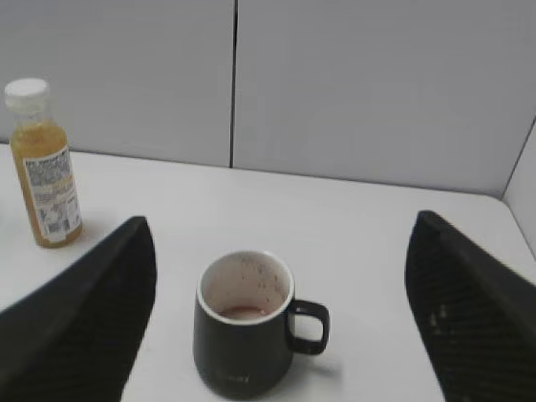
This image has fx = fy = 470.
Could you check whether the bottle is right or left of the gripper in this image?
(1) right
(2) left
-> 2
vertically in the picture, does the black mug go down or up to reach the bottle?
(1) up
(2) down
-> 1
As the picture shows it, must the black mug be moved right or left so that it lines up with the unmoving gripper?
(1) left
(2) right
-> 2
